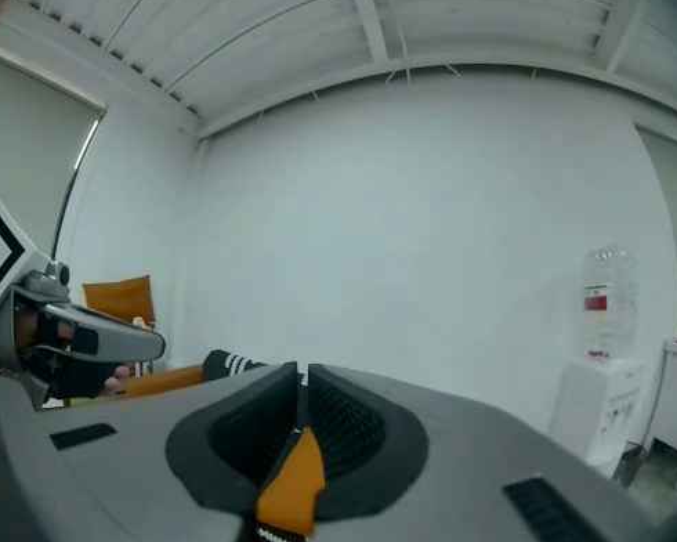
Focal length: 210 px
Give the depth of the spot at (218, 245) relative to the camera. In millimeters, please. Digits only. 1517
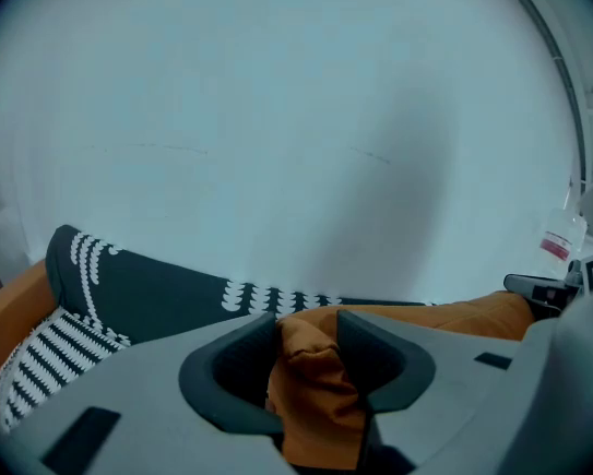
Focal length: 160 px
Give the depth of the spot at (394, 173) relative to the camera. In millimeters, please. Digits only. 314
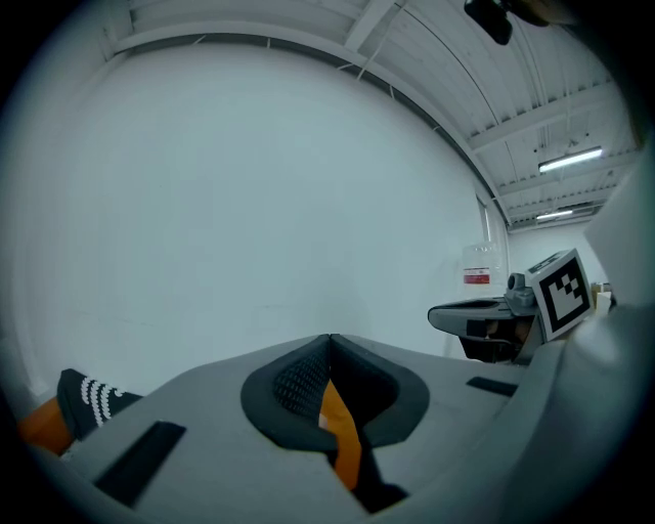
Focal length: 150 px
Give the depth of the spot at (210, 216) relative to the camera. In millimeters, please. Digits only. 414
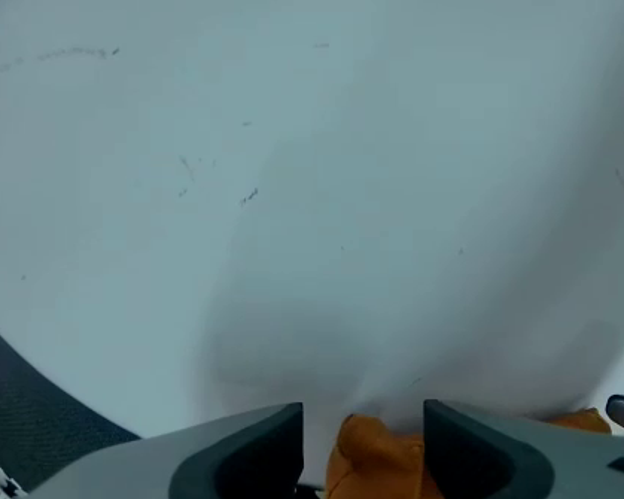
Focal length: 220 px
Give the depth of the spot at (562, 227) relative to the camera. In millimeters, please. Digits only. 79
